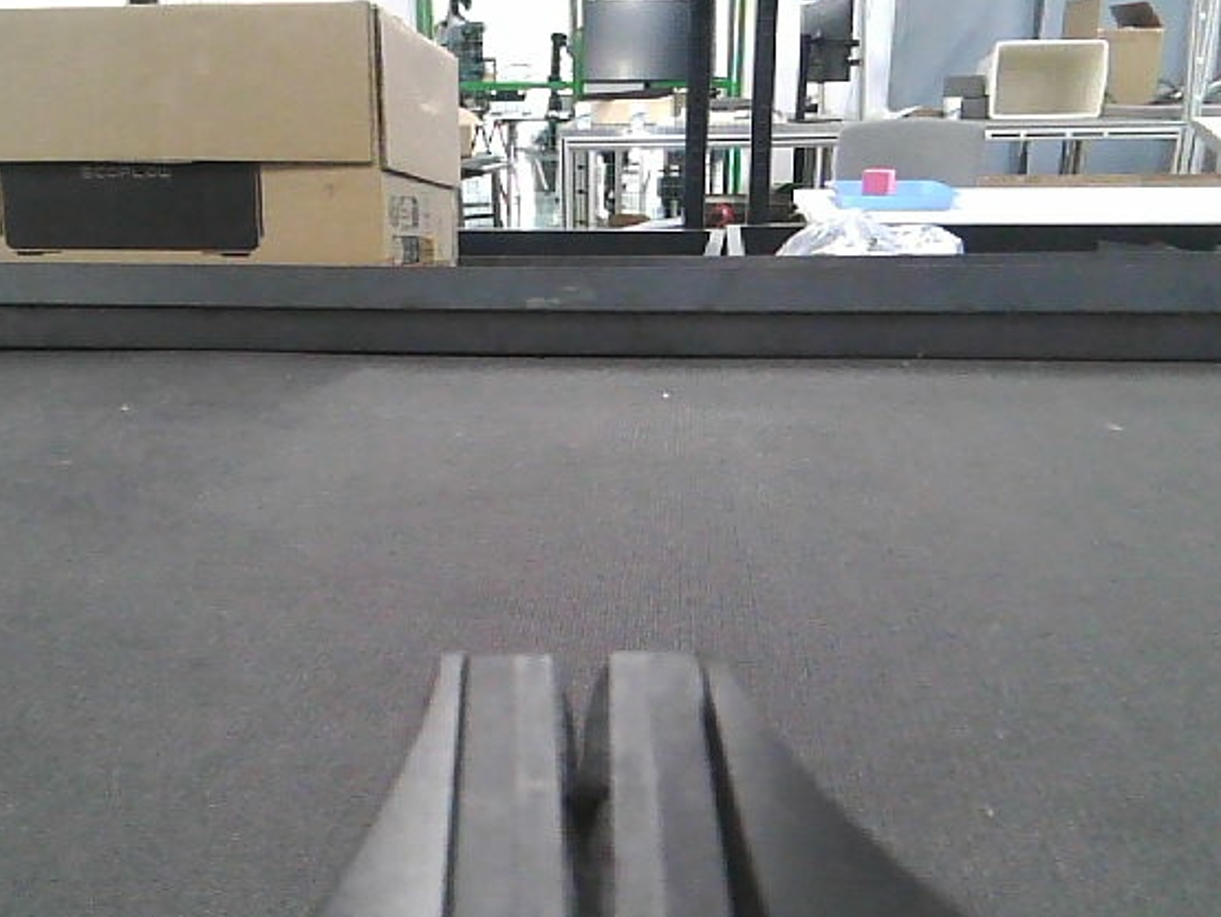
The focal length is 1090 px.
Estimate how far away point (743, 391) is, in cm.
80.8
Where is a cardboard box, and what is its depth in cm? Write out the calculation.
Location: (274, 133)
Opposite edges: (166, 7), (166, 259)
Apparent size = 259 - 7 = 252 px
Real size ~ 20.7 cm
Depth = focal length * real size / apparent size = 1090 * 20.7 / 252 = 89.5 cm
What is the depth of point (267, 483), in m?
0.65
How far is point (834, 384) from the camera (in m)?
0.82
